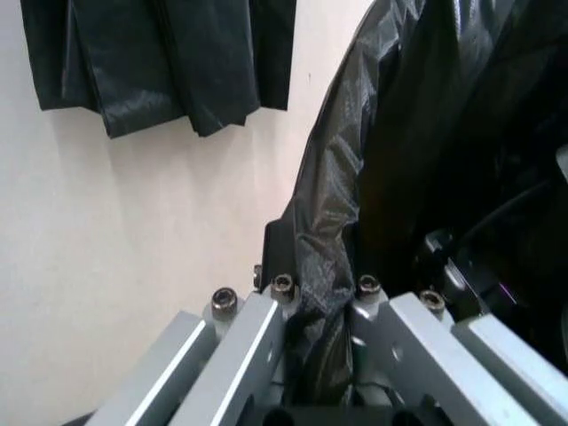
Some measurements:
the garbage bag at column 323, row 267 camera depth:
9.4 cm
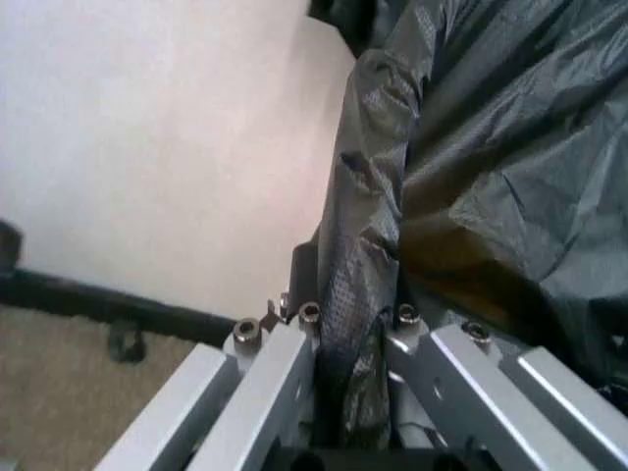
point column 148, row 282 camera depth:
43.9 cm
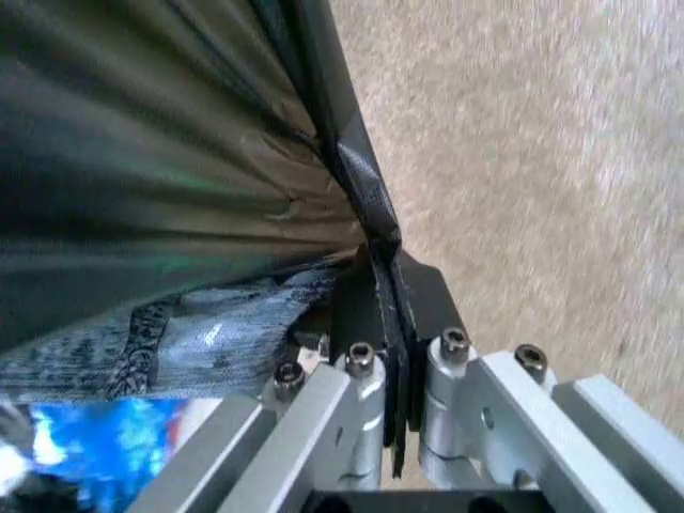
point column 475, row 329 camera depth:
35.4 cm
